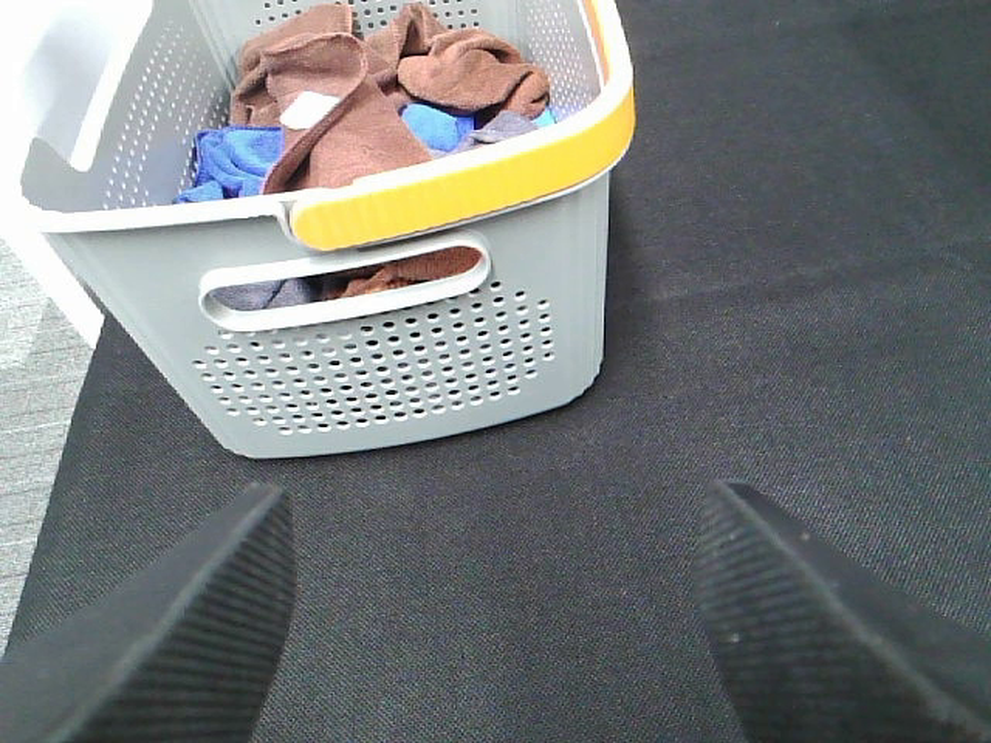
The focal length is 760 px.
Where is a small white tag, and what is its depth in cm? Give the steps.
Location: (305, 109)
Opposite edges: (288, 130), (323, 94)
Apparent size = sqrt((323 - 288)**2 + (130 - 94)**2) = 50 px
Real size ~ 3.2 cm
Depth = focal length * real size / apparent size = 760 * 3.2 / 50 = 48.6 cm
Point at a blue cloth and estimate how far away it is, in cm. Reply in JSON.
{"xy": [231, 157], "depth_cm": 49.2}
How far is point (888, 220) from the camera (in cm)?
49.3
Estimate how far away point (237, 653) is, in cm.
9.7
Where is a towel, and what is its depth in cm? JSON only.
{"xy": [364, 140], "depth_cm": 44.7}
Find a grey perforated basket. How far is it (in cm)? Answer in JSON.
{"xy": [403, 364], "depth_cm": 35.8}
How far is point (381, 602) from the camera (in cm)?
37.3
